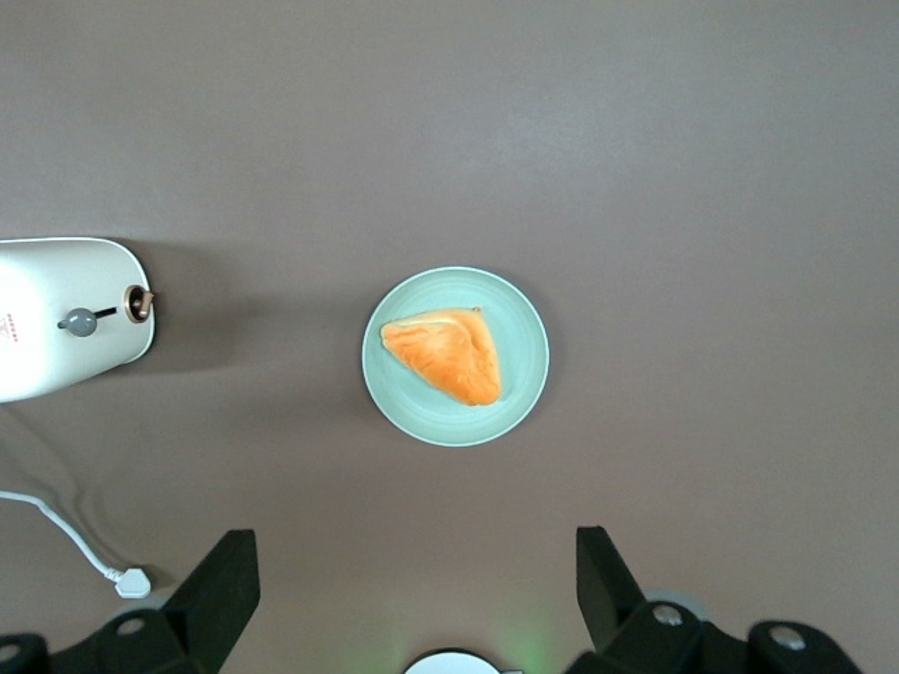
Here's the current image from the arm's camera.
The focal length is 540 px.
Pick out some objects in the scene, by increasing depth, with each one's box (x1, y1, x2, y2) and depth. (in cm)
- white appliance: [0, 237, 155, 403]; 45.9 cm
- orange bread pastry: [381, 308, 501, 406]; 55.6 cm
- light green plate: [362, 267, 549, 447]; 60.7 cm
- white power plug: [0, 490, 152, 600]; 64.6 cm

